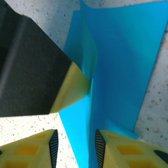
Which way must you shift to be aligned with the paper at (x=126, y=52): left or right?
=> Right, as far as I can tell.
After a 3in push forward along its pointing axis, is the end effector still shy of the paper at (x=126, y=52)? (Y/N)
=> N
